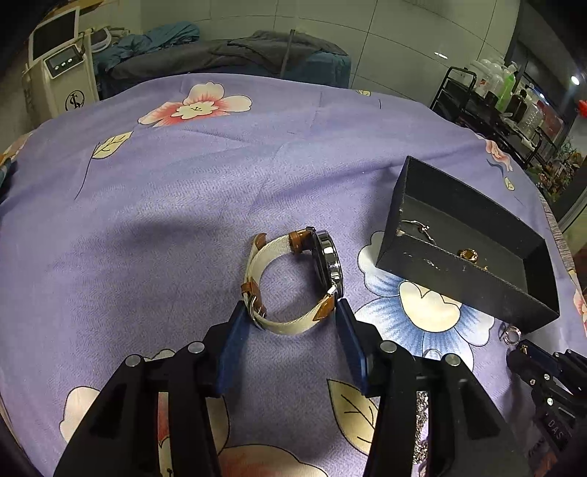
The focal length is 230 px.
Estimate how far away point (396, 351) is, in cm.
7.3
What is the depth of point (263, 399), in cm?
9.8
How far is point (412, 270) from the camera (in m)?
0.137
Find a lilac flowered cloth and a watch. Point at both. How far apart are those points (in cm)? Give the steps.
Lilac flowered cloth: at (125, 249), depth ~ 12.8 cm
Watch: at (306, 239), depth ~ 13.9 cm
Offset across the image ~ 12.9 cm
Depth offset = 13.9 - 12.8 = 1.1 cm
Total distance = sqrt(offset across the image**2 + depth offset**2) = sqrt(12.9**2 + 1.1**2) = 12.9 cm
